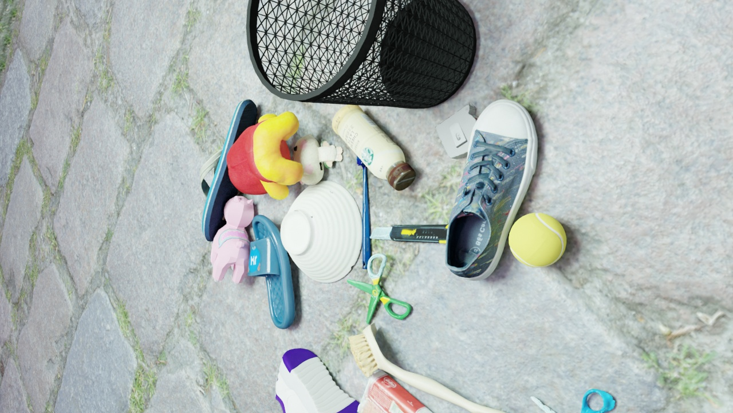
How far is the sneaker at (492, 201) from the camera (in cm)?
65.0
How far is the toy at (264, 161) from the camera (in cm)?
91.8
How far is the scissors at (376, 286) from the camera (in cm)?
81.6
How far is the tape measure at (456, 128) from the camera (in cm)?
72.2
